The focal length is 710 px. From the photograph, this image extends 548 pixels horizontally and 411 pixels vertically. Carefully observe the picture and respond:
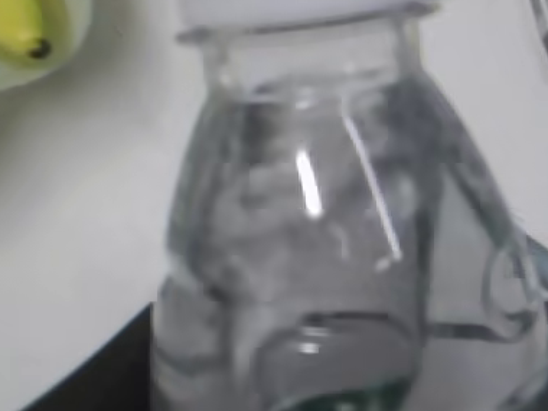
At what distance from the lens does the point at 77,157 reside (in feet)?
0.861

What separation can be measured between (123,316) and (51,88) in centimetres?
8.7

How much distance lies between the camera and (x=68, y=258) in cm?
25.7

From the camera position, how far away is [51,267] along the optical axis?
0.257m

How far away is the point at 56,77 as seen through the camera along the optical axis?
26.7 cm

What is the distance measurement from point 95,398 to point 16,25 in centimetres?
14.2

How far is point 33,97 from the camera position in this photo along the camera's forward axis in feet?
0.876

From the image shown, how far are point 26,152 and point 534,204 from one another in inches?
7.18

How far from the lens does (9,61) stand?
0.206 metres

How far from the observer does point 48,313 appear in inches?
10.02

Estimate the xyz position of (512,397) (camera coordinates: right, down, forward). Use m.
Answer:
(0.030, 0.024, 0.089)

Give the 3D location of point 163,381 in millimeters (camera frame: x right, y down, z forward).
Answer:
(-15, 25, 104)

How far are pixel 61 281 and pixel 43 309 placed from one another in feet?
0.034

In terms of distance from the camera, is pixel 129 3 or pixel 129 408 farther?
pixel 129 3

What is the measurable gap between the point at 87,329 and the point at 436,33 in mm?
163

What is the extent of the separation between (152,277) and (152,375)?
6.11 inches

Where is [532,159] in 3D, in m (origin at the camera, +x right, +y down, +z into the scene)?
(0.094, -0.017, 0.249)

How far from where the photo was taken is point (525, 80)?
0.254 meters

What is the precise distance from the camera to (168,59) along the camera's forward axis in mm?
265
